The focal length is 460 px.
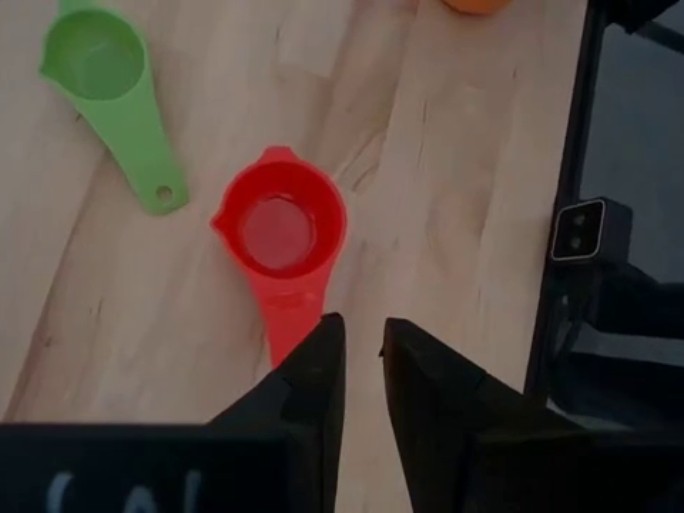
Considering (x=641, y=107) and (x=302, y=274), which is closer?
(x=302, y=274)

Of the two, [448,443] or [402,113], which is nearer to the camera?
[448,443]

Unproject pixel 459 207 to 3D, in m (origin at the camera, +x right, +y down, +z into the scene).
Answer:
(0.090, -0.038, 0.359)

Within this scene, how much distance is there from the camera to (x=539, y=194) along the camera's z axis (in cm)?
37.8

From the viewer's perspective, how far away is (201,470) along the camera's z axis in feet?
0.112

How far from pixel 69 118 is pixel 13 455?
32.6cm

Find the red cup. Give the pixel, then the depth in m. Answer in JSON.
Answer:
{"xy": [281, 235], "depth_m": 0.315}

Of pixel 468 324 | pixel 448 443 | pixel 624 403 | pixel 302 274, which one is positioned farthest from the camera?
pixel 624 403

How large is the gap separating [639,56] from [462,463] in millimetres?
1988

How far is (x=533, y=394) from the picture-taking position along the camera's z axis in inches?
13.79

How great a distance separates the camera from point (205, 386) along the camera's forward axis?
296mm

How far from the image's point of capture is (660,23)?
5.458 ft

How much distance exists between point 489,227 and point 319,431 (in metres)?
0.328

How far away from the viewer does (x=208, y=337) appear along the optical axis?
0.987 ft

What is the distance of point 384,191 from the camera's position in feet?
1.134

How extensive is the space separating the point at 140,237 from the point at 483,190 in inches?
10.06

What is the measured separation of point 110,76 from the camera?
30.0cm

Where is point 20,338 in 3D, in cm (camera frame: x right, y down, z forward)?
(-19.7, 5.0, 27.4)
